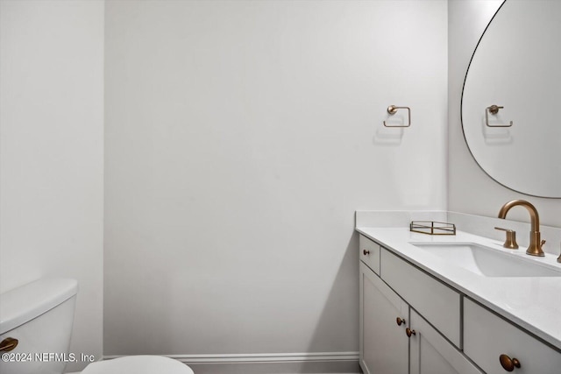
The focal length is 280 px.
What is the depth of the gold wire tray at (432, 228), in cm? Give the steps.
Opposite edges: (409, 226), (456, 229)
Physical span ≈ 26.2 cm
Span in the image = √((456 − 409)² + (229 − 226)²) = 47 px
Distance from the camera = focal length × physical span ÷ span in the image = 280 × 26.2 ÷ 47 = 156.1 cm
